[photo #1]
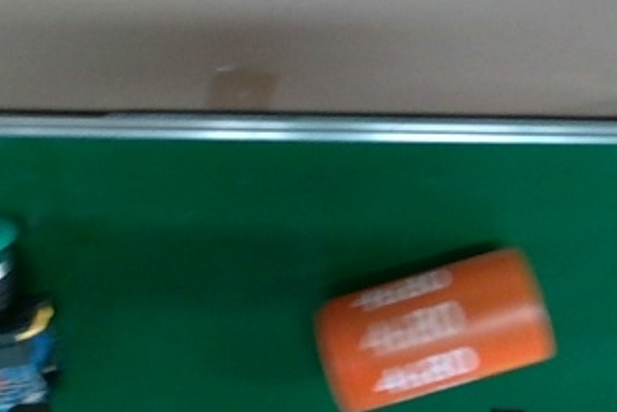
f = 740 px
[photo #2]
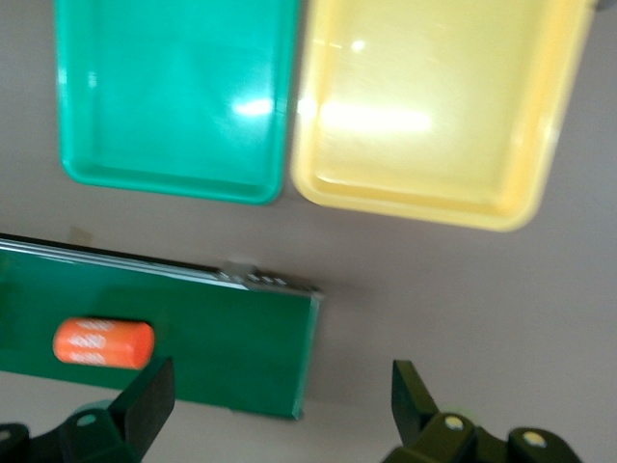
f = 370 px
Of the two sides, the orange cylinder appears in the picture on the left.
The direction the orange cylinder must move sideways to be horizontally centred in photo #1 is left.
